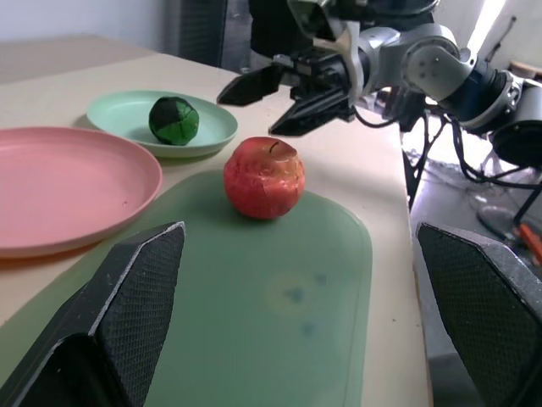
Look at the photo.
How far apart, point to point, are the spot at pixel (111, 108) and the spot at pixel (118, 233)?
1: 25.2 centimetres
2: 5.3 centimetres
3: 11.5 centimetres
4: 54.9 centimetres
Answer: 1
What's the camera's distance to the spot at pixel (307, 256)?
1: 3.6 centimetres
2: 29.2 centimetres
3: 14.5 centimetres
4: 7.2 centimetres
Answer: 2
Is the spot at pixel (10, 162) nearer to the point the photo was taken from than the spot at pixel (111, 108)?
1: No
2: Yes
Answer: 2
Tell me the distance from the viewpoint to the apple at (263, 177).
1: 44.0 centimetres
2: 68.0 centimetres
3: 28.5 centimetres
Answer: 3
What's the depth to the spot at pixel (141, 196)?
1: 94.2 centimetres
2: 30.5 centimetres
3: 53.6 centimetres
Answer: 2
